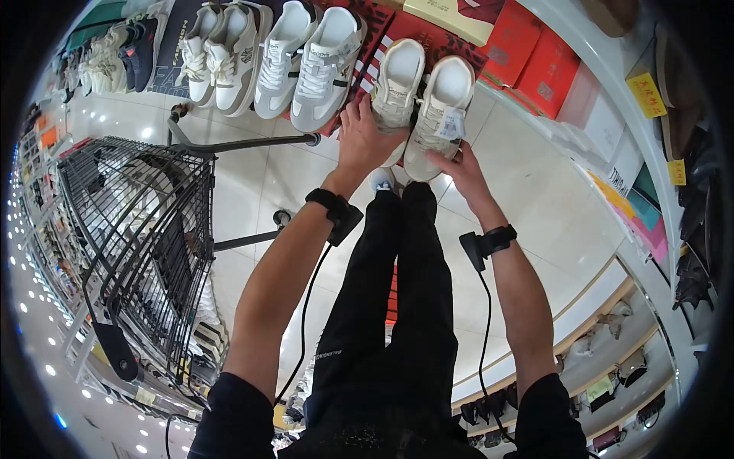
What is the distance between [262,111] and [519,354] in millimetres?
625

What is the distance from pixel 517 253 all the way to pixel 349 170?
0.284 metres

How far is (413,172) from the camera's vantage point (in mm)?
439

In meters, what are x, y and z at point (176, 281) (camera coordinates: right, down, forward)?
(-0.488, 0.136, 0.449)

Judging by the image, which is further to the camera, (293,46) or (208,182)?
(208,182)

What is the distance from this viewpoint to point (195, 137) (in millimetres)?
958

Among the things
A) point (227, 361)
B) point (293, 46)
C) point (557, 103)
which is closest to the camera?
point (227, 361)

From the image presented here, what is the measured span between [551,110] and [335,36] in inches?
25.43

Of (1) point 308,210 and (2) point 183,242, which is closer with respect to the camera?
(1) point 308,210

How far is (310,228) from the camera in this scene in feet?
0.971

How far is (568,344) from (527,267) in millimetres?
2758

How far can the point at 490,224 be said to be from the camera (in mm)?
345

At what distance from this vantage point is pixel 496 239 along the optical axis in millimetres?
336

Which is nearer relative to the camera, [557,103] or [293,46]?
[293,46]

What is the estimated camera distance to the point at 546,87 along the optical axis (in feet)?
1.443

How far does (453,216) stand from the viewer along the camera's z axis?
1.053m

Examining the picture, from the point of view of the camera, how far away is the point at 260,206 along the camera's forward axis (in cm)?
116.0

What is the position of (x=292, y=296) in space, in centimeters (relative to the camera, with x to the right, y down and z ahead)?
(-9.7, 9.0, 29.2)

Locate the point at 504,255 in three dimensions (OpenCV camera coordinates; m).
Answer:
(0.222, 0.043, 0.331)

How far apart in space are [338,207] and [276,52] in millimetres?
289

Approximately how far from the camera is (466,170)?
14.59 inches

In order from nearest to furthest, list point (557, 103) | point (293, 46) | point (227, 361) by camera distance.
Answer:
point (227, 361)
point (293, 46)
point (557, 103)

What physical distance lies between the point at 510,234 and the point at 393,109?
277mm
